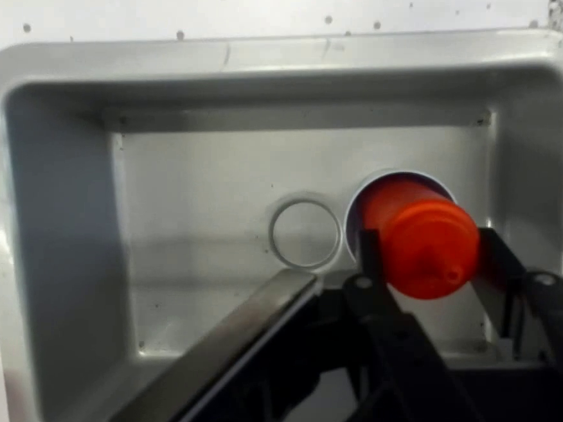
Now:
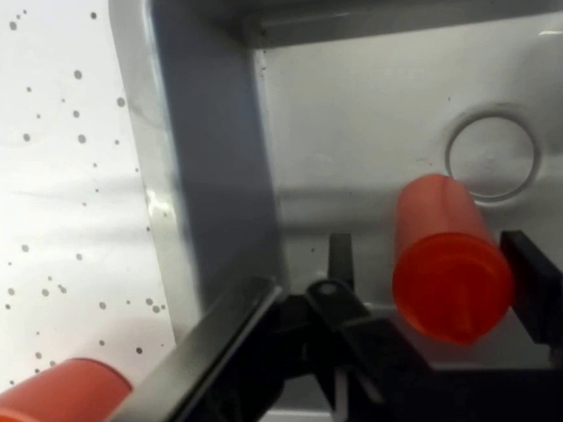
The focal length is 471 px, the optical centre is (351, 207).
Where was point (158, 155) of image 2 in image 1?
[2, 224]
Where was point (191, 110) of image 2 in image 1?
[39, 188]
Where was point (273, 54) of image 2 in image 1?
[130, 137]
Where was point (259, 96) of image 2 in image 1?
[115, 170]
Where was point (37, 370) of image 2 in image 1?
out of view
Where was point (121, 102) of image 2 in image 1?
out of view
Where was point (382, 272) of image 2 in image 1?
hidden
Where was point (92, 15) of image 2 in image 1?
out of view
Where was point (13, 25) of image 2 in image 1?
out of view
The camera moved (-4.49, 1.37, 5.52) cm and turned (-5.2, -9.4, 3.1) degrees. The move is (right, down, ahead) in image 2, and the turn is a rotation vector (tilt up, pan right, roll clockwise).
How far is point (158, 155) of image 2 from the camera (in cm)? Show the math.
Match in image 1: (2, 224)
Lens distortion: small
Corrected for the turn = (2, 224) rotated by (5.2, 9.4, -3.1) degrees = (110, 197)
Shift in x = 110 - 158 = -48 px
Pixels from centre = 110 - 351 = -241 px
Depth = (focal length · move right - pixels from centre · move ahead) / shift = (471 · (-4.49) - (-241) · 5.52) / (-48) = (-2114.79 - (-1330.32)) / (-48) = -784.47 / (-48) = 16.3 cm
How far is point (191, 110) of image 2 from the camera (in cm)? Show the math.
Match in image 1: (39, 188)
Lens distortion: small
Corrected for the turn = (39, 188) rotated by (5.2, 9.4, -3.1) degrees = (137, 162)
Shift in x = 137 - 191 = -54 px
Pixels from centre = 137 - 351 = -214 px
Depth = (focal length · move right - pixels from centre · move ahead) / shift = (471 · (-4.49) - (-214) · 5.52) / (-54) = (-2114.79 - (-1181.28)) / (-54) = -933.51 / (-54) = 17.3 cm
